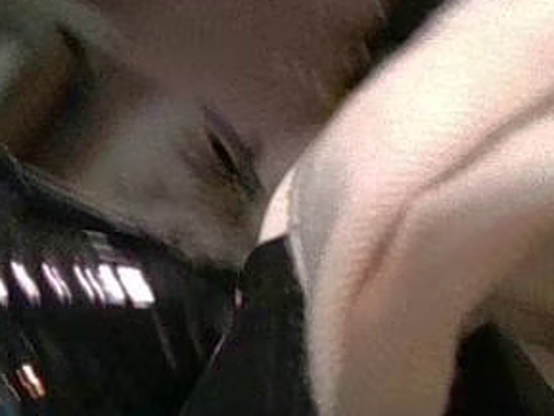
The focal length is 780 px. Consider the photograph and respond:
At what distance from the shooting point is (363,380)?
0.062 meters

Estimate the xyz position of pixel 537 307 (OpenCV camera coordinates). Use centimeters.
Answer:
(2.5, 1.0, 7.6)

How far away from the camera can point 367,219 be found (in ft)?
0.210

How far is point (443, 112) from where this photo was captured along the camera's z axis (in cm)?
6.7

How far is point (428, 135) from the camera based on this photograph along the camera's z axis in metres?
0.066

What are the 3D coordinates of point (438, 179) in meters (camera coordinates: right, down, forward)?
(0.013, -0.002, 0.065)

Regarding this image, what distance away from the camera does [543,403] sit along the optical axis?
66 mm

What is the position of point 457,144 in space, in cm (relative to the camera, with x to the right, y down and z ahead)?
(1.5, -0.5, 6.6)

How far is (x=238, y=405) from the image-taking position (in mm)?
63

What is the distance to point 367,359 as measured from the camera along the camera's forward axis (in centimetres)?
6.2

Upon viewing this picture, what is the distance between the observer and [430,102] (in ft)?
0.223

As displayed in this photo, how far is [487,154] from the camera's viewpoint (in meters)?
0.066
